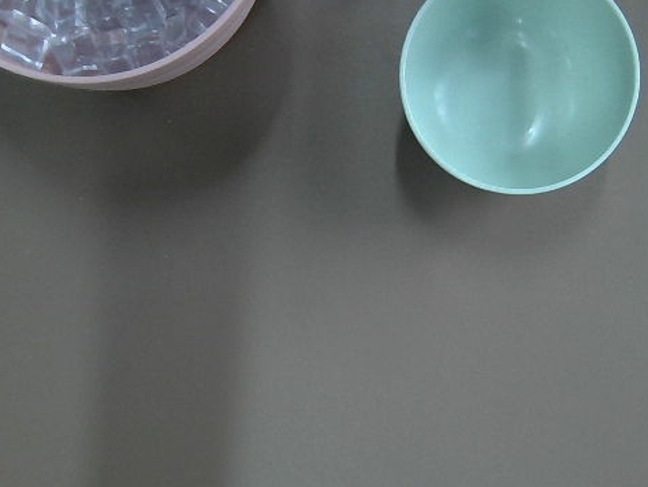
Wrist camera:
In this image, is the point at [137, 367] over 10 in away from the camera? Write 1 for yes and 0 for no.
1

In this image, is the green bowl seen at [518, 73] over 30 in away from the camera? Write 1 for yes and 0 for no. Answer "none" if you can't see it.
0

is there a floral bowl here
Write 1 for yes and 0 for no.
0

